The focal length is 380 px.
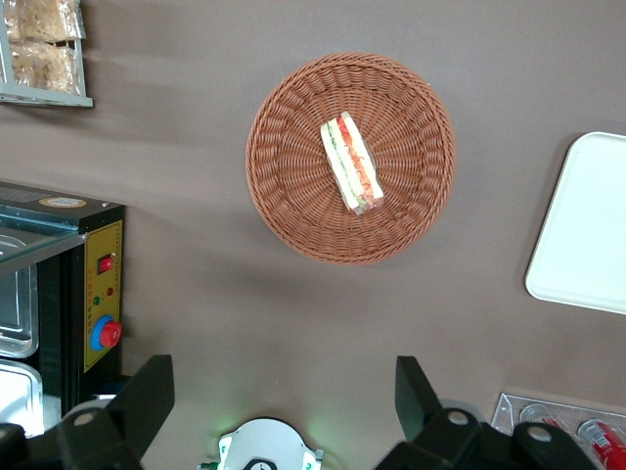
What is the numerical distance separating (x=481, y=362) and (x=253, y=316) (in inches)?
16.03

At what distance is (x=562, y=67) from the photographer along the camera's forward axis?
53.2 centimetres

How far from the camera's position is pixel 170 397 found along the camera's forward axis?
0.15 meters

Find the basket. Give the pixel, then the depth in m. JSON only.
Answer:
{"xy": [293, 206], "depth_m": 0.597}

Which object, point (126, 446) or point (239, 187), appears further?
point (239, 187)

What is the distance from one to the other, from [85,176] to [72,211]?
4.07 inches

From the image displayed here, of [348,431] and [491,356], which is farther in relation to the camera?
[348,431]

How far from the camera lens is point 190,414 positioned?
0.73 metres

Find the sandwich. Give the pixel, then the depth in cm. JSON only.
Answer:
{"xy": [352, 165], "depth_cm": 49.0}

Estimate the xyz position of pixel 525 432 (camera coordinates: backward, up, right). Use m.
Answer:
(-0.097, -0.049, 0.054)

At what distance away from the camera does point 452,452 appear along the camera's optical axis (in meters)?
0.09

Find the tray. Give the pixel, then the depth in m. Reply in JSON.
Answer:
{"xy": [587, 235], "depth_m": 0.588}

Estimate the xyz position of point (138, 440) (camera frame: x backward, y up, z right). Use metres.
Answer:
(-0.119, -0.063, -0.056)

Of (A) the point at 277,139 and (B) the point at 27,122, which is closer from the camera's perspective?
(A) the point at 277,139

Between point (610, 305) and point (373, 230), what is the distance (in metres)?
0.41

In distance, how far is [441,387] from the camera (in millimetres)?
678

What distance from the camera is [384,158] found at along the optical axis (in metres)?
0.56

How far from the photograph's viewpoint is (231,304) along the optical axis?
2.182ft

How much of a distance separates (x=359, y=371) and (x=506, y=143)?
1.472 feet

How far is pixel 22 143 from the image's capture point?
2.023 feet
